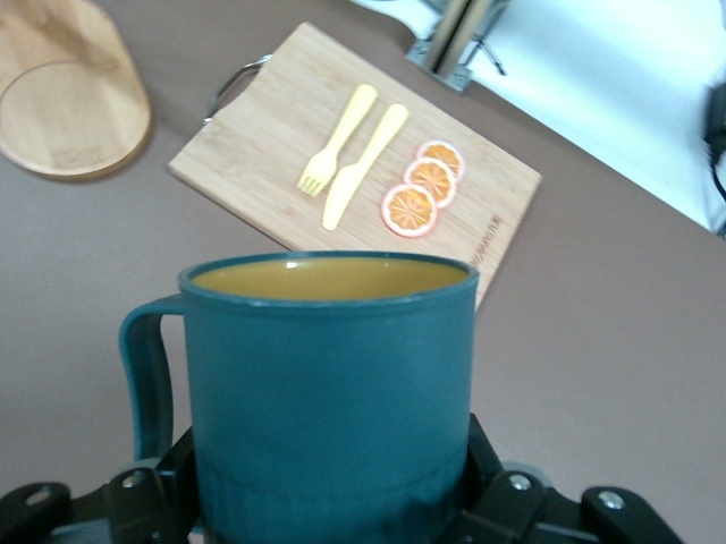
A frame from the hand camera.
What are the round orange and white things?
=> They are orange slices, probably toy ones.
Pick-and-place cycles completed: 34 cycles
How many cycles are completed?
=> 34 cycles have been completed.
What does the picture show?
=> A gripper holds a teal mug above a grey surface with a wooden board carrying a toy fork, a toy knife and orange slices.
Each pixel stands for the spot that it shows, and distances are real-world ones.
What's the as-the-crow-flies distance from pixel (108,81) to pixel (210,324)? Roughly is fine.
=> 454mm.
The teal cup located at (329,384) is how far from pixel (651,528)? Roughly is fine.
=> 74mm.
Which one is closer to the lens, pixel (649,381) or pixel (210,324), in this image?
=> Pixel (210,324).
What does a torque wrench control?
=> It controls how much turning force is applied to a fastener.
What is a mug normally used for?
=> A mug is normally used for drinking beverages such as coffee or tea.
